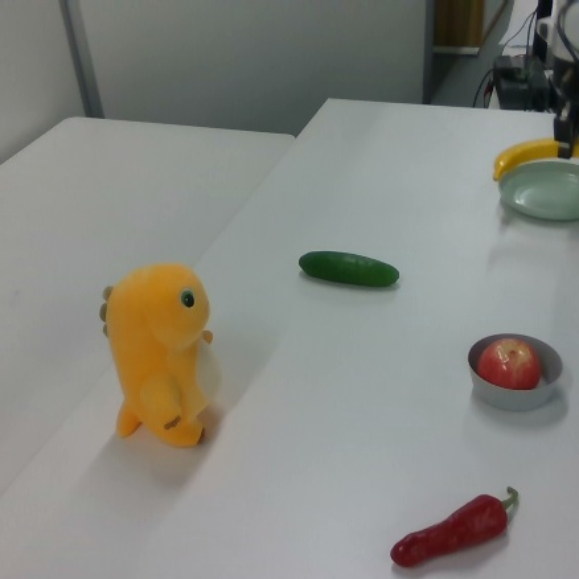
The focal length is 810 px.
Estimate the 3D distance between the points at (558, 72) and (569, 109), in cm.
6.0
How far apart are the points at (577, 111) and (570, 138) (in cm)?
4.3
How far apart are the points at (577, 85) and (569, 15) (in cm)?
18.8
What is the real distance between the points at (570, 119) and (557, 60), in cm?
9.4
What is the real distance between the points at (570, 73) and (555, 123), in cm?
7.9
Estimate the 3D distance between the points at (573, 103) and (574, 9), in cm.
22.1
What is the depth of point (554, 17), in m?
1.218
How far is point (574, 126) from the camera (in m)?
1.310
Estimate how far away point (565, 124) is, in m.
1.277
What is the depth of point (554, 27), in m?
1.220
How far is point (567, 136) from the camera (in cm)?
130.0
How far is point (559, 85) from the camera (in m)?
1.269
